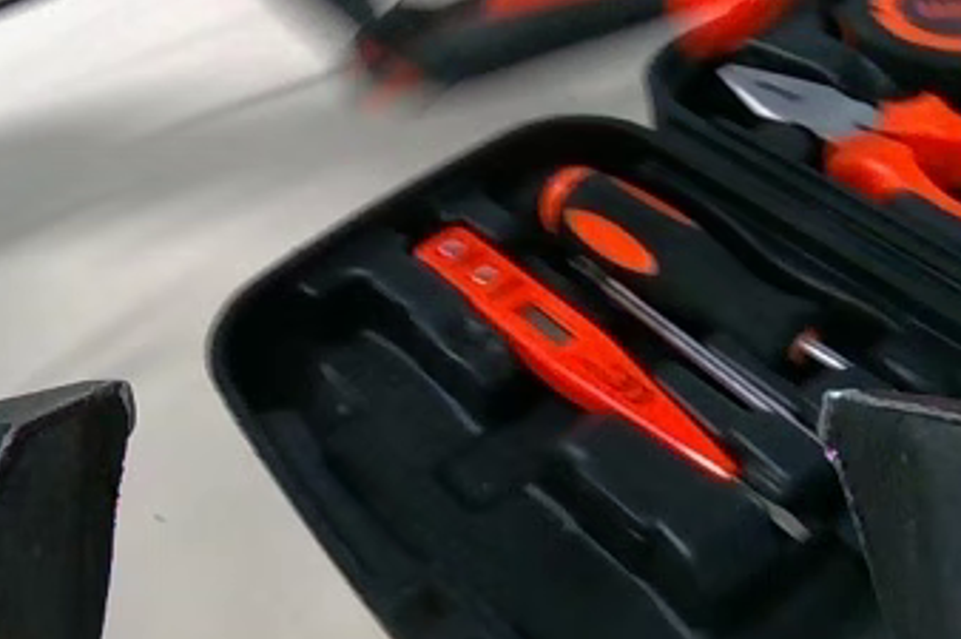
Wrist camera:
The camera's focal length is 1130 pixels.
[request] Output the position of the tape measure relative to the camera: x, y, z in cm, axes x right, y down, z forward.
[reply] (15.1, -10.5, 31.2)
